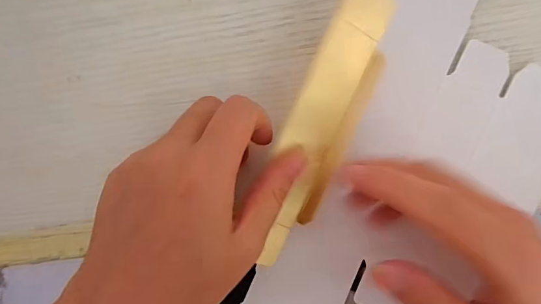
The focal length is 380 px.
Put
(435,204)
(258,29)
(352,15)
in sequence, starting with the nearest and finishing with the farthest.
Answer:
(435,204)
(352,15)
(258,29)

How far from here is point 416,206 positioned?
0.14m

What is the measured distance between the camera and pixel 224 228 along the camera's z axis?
0.526ft

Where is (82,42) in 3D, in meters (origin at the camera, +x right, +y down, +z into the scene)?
(-0.114, -0.067, 0.233)

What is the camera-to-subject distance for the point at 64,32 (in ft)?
0.77

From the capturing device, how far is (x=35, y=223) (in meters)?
0.24

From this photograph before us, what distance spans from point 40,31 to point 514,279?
0.907ft

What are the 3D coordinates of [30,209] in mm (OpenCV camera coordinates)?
(-149, 35, 246)

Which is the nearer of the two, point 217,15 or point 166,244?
point 166,244

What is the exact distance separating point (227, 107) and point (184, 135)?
22mm

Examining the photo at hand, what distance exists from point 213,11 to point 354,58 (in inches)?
3.55

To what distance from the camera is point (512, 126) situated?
0.20 meters

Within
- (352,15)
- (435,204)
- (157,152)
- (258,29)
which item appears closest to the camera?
(435,204)

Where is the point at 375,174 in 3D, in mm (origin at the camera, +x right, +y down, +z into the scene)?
(43, 9, 153)

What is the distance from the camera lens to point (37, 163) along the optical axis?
0.24 metres

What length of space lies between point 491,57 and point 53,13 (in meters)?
0.26

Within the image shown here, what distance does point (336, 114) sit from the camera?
0.20 metres

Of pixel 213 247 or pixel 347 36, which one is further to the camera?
pixel 347 36

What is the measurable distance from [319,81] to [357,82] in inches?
0.85

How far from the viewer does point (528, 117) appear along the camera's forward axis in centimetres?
19.8

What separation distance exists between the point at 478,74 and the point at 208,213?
0.533ft

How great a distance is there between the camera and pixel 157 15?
0.750 feet
